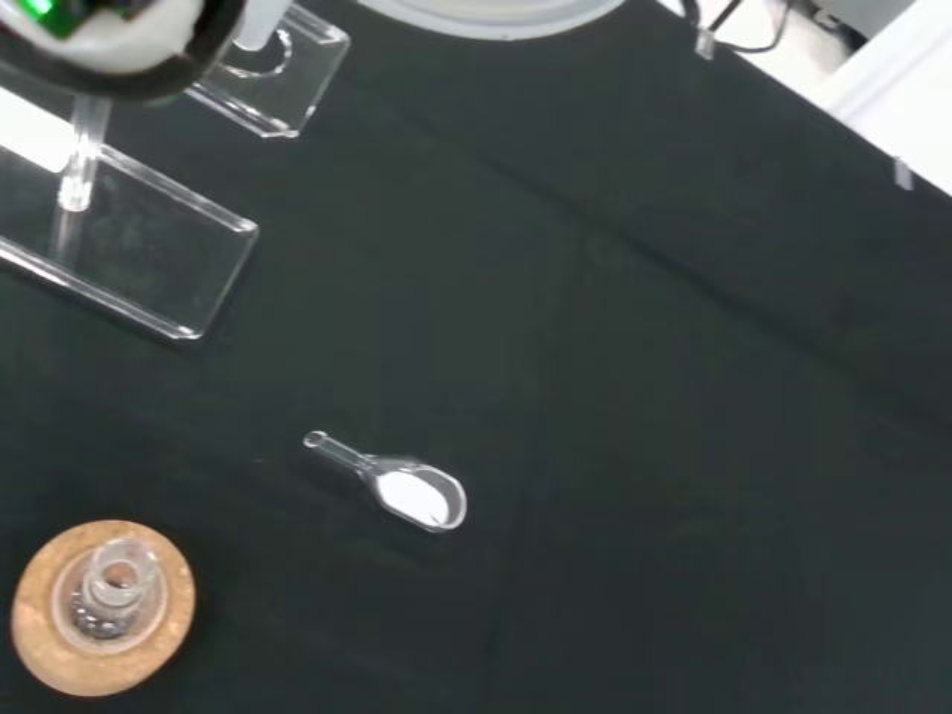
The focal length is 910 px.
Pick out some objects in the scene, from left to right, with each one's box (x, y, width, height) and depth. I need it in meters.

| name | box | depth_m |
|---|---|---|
| clear acrylic stand | [0, 6, 350, 333] | 0.536 |
| round cork ring | [12, 521, 183, 177] | 0.406 |
| clear glass scoop | [303, 431, 164, 102] | 0.554 |

